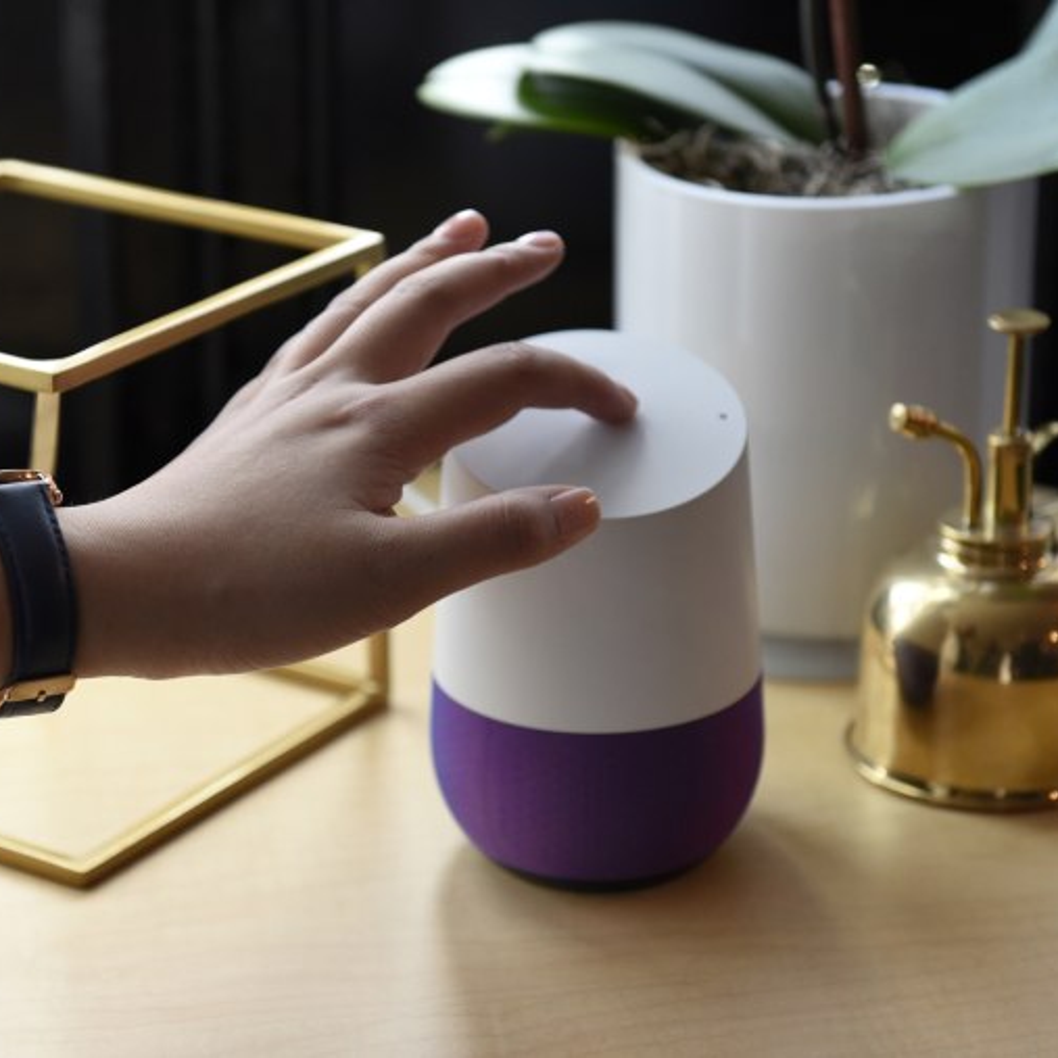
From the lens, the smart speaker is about 94.2 cm away.
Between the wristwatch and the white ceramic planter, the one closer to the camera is the wristwatch.
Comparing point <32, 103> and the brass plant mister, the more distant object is point <32, 103>.
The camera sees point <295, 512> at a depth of 88.2 cm.
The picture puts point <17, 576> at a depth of 86.3 cm.
